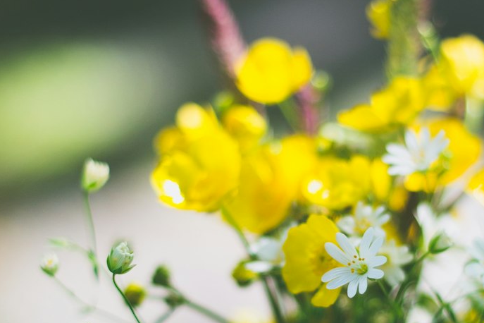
### Kindly provide the distance between the yellow buttercup flower near [196, 161] and the pink flower spike near [220, 24]. [cm]
4.1 centimeters

### The yellow buttercup flower near [196, 161] is how far from the camera? [cm]
27.7 centimeters

### Say the depth of the pink flower spike near [220, 24]. [cm]
30.0 centimeters

